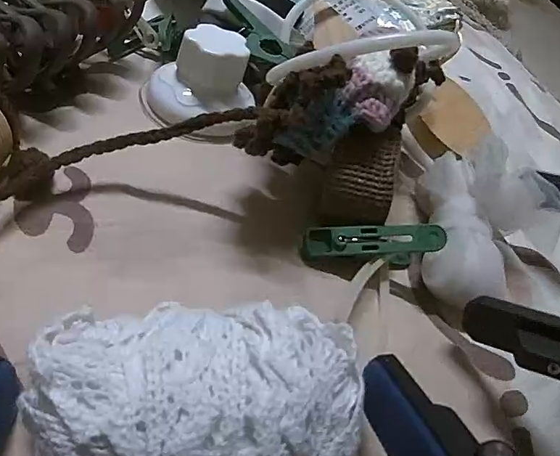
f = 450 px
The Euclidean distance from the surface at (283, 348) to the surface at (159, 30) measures 173 millimetres.
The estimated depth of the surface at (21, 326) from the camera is 110 millimetres.
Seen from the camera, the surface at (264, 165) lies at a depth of 182 millimetres.
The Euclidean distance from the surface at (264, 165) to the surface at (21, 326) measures 112 millimetres.
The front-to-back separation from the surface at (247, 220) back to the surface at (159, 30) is 39 millimetres.
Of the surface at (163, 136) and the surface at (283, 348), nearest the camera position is the surface at (283, 348).
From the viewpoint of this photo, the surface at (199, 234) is 150 millimetres away.
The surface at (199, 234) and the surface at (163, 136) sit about 35 millimetres from each other.
